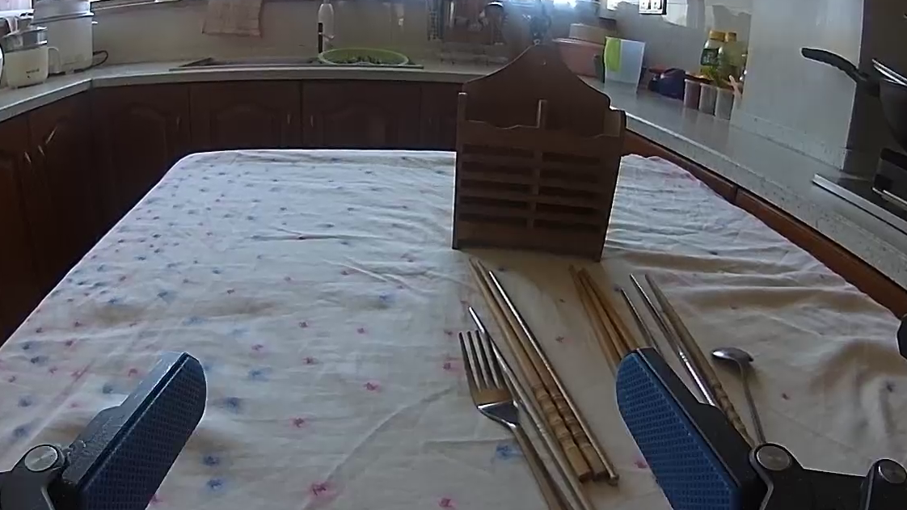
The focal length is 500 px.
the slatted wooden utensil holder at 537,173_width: 144 millimetres.
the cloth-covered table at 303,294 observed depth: 357 millimetres.
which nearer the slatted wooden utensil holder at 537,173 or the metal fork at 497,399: The metal fork.
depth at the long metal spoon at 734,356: 282 millimetres.
